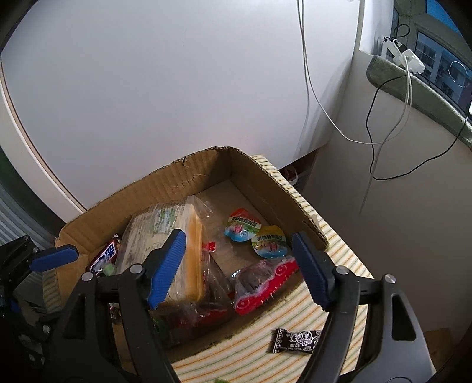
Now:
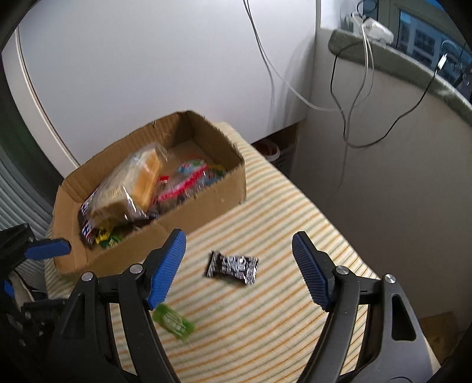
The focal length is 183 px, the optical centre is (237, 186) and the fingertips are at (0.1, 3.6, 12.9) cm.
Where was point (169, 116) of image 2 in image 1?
[205, 153]
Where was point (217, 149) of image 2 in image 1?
[268, 199]
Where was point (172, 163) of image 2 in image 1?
[212, 217]
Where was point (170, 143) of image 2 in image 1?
[201, 184]
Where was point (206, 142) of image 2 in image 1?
[248, 185]
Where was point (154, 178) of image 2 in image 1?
[200, 252]
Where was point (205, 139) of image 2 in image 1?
[248, 182]
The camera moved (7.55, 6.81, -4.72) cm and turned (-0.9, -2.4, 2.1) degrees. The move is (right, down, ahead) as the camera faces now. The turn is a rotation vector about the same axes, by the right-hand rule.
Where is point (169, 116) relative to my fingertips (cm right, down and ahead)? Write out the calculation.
Match in image 1: (205, 153)
Lens distortion: too large to triangulate
Estimated depth ≈ 25.8 cm
Right of the camera ≈ -10.6 cm
Down from the camera ≈ -11.0 cm
From the fingertips = (right, down, depth) − fingertips = (-10.6, -11.0, 25.8) − (0.1, 3.6, 12.9) = (-10.7, -14.6, 12.9) cm
Would the fingertips close on that exact spot? no
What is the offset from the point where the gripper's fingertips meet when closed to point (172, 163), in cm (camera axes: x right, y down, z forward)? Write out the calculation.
Match in image 1: (212, 217)
Lens distortion: small
Without the rotation = (212, 217) rotated by (0.9, 2.4, -2.1) degrees = (221, 215)
Parallax in y = 215 − 163 = 52 px
Pixels from centre = 215 − 186 = 29 px
Depth = (focal length × move down − pixels from centre × move ahead) ÷ parallax = (183 × 6.81 − 29 × (-4.72)) ÷ 52 = (1246.23 − (-136.88)) ÷ 52 = 1383.11 ÷ 52 = 26.6 cm
Right of the camera ≈ -10.0 cm
Down from the camera ≈ -3.6 cm
From the fingertips = (right, down, depth) − fingertips = (-10.0, -3.6, 26.6) − (0.1, 3.6, 12.9) = (-10.1, -7.2, 13.7) cm
Would the fingertips close on that exact spot? no
